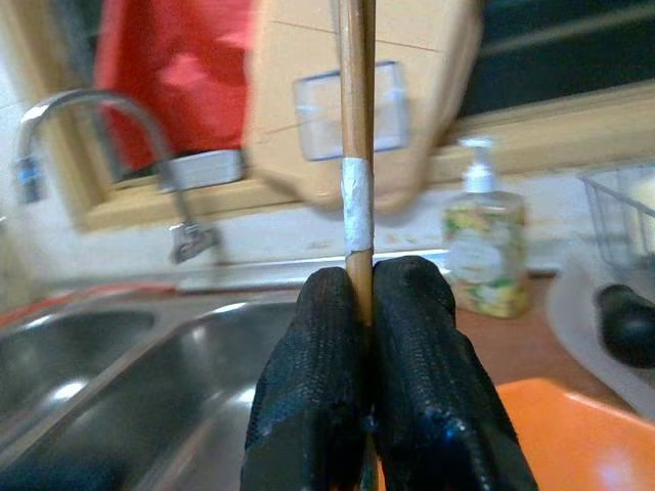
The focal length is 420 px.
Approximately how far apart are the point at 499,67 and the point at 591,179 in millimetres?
183

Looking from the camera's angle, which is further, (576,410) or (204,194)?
(204,194)

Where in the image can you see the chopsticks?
(357, 152)

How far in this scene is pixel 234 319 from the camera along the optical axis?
577mm

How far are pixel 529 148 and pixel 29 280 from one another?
0.96 metres

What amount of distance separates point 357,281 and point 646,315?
279mm

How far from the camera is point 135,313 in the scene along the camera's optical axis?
0.64 meters

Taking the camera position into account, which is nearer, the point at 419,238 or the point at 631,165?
the point at 631,165

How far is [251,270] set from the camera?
0.64 m

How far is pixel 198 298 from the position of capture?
0.64 meters

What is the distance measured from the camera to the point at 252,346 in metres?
0.57

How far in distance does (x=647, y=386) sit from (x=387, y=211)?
0.33 meters

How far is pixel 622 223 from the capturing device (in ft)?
1.45

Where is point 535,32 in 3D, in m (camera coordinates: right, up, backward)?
(0.253, 0.255, -0.494)

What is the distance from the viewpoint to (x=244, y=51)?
590 millimetres

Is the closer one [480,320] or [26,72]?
[480,320]

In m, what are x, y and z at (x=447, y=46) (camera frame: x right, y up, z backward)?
(0.140, 0.227, -0.474)

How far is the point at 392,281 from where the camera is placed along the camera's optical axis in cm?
8.5
